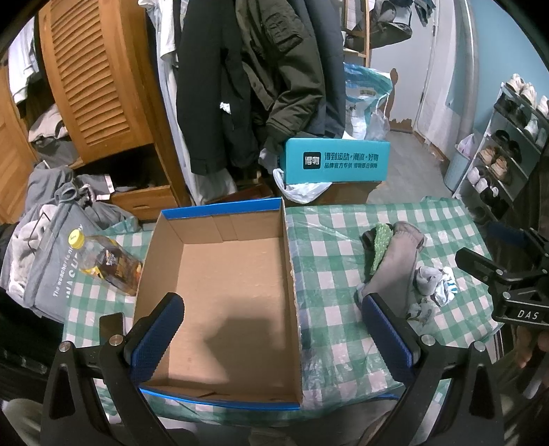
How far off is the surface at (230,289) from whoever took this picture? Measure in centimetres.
About 38 centimetres.

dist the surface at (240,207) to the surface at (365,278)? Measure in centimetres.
I'd say 28 centimetres.

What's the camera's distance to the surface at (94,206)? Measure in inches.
It's roughly 28 inches from the lens.

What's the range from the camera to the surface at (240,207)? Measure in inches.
Roughly 14 inches from the viewpoint.

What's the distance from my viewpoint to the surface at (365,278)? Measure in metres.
Roughly 0.39 metres from the viewpoint.

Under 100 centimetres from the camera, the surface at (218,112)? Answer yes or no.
Yes.

